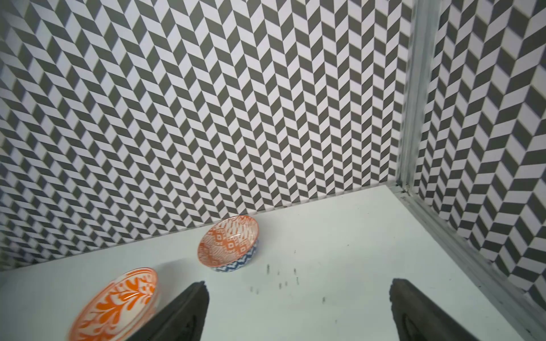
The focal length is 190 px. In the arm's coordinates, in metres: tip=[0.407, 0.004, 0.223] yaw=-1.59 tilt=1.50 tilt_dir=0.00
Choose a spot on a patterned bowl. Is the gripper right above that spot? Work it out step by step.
Patterned bowl: at (228, 246)
Going straight down, the gripper lands: below the image
Gap right in the image ≈ -0.173 m
Gap up in the image ≈ 0.224 m
Image right, in the arm's axes = (cos(yaw), sin(yaw)) = (cos(-1.59), sin(-1.59)) = (-0.019, -1.000)
Image up, in the arm's axes = (-sin(yaw), cos(yaw)) = (1.000, -0.019)
Move = gap right · image right + gap up · image up = -0.173 · (-0.019, -1.000) + 0.224 · (1.000, -0.019) = (0.227, 0.169) m
Target = tip + move = (0.407, 0.004) + (0.227, 0.169) = (0.634, 0.173) m
Length of the move = √(0.227² + 0.169²) = 0.283 m
Lined up (within 0.02 m)? 0.283 ≥ 0.02, so no
